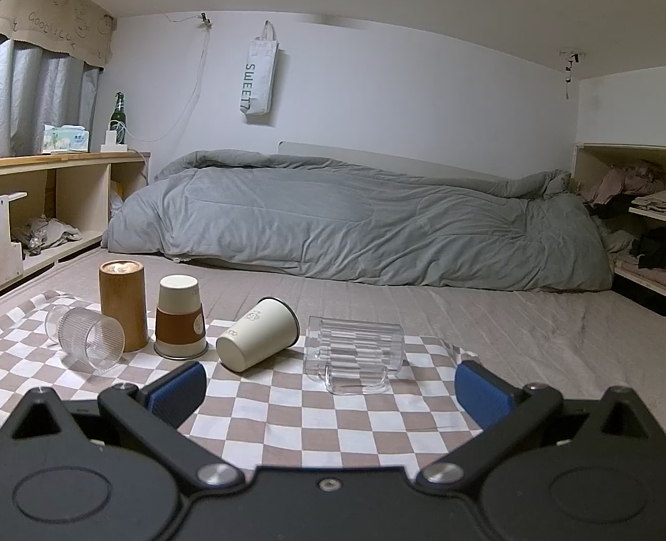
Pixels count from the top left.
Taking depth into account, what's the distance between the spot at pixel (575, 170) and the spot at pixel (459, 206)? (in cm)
78.0 centimetres
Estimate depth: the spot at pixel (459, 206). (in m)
1.380 metres
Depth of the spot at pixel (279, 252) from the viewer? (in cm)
118.2 centimetres
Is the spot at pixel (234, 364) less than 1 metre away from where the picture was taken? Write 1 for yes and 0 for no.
1
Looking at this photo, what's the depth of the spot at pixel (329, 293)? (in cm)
106.9 centimetres
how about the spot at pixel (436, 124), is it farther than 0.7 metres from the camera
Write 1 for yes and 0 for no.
1
